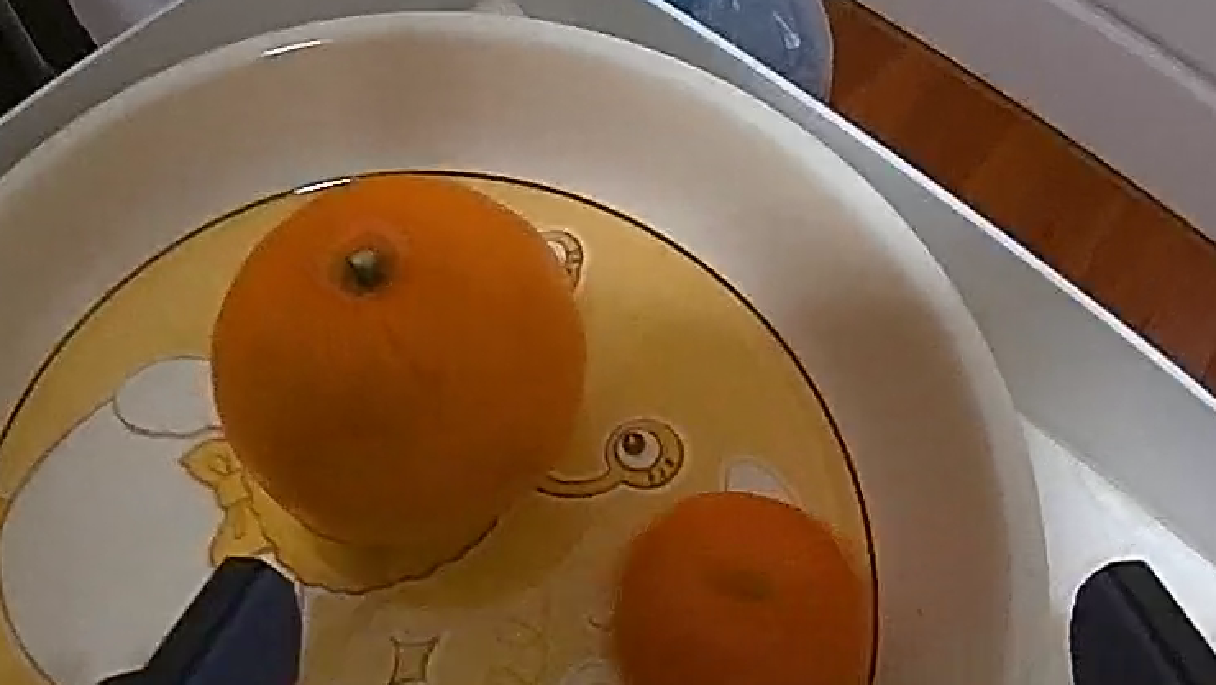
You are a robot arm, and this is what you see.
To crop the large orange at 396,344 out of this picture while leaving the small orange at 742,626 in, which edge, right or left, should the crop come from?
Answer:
Left.
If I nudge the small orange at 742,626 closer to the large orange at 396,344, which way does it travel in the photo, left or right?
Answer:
Left.
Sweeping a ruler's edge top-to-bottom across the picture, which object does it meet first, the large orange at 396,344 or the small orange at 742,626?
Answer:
The large orange.
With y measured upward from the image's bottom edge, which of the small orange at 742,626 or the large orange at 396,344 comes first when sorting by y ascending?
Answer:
The small orange.
